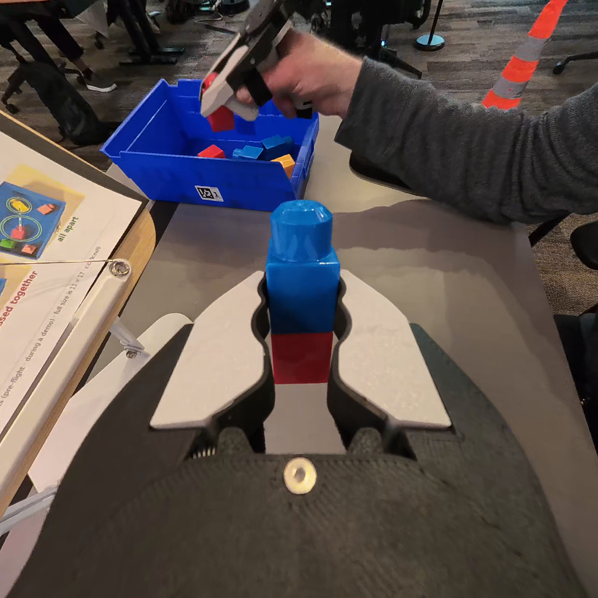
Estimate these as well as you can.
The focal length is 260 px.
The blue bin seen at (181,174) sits 15.6 in from the camera.
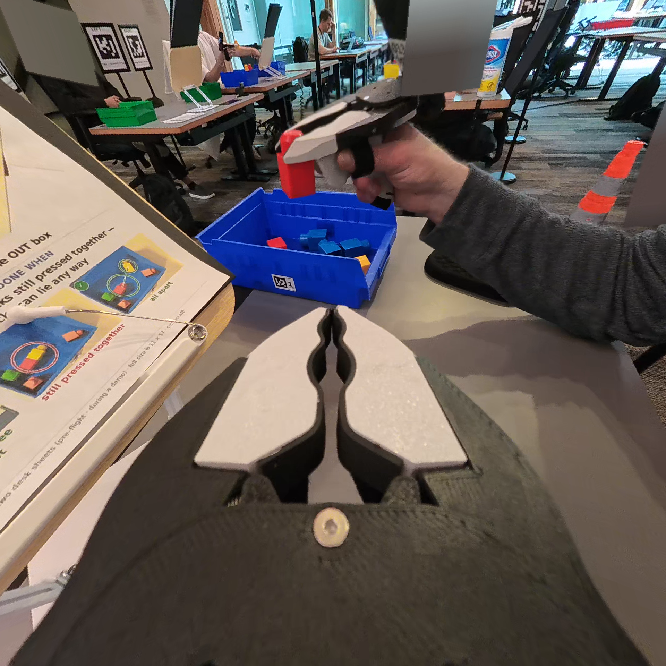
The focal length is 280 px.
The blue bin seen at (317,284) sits 17.6 in from the camera.
